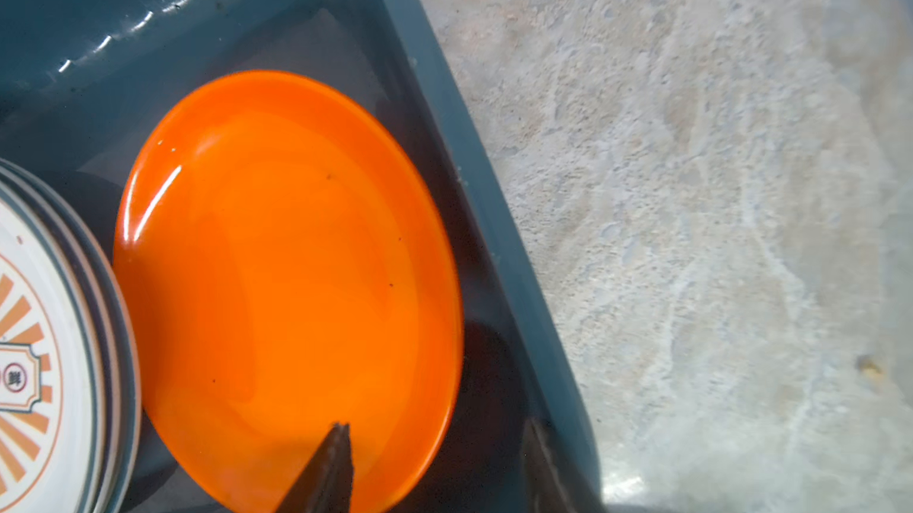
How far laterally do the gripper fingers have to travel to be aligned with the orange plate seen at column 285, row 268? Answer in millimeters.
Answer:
57 left
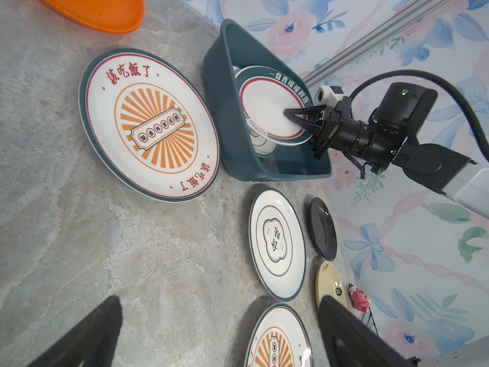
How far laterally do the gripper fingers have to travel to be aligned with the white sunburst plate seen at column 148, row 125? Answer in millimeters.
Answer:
91 left
